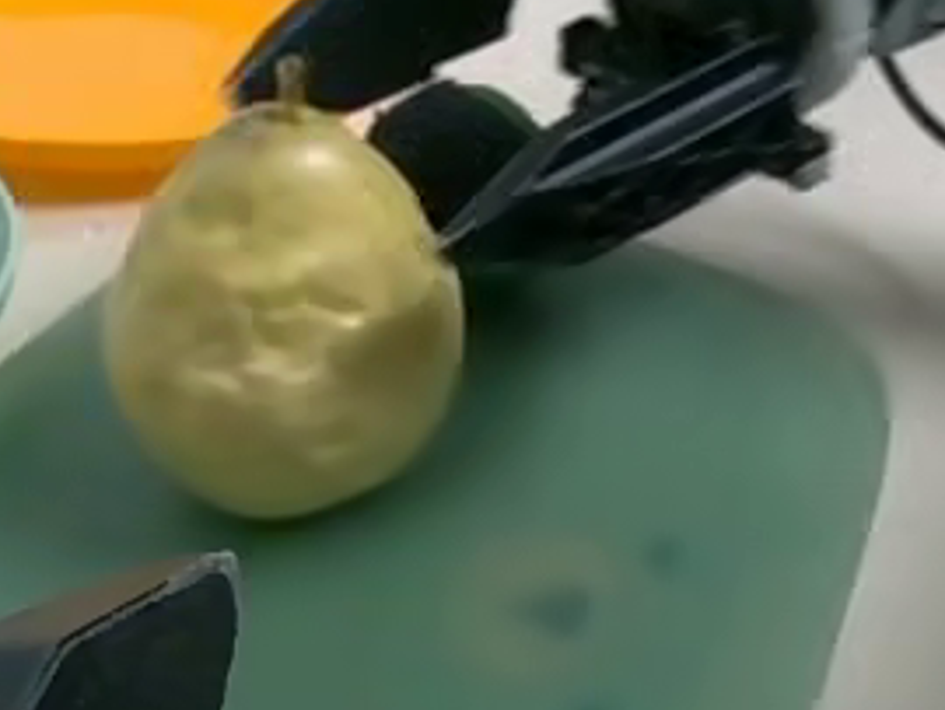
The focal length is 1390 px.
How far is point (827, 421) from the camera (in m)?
0.359
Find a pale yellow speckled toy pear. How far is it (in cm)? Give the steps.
Position in the image: (281, 302)
Edges: (160, 192), (411, 460)
Apparent size = √((411 − 160)² + (460 − 192)²) = 367 px
Physical size ≈ 7.2 cm
Depth = focal length × physical size / apparent size = 1390 × 7.2 / 367 = 27.3 cm
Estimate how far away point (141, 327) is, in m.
0.268
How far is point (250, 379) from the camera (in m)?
0.263
